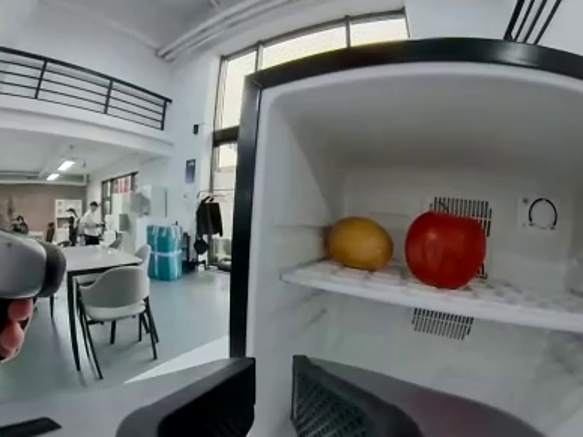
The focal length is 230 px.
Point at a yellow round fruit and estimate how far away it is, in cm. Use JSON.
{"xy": [358, 244], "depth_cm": 23.4}
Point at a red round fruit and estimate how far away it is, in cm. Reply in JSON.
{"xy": [445, 248], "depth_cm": 16.7}
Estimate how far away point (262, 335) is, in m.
0.195
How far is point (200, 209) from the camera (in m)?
3.902
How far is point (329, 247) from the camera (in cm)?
26.5
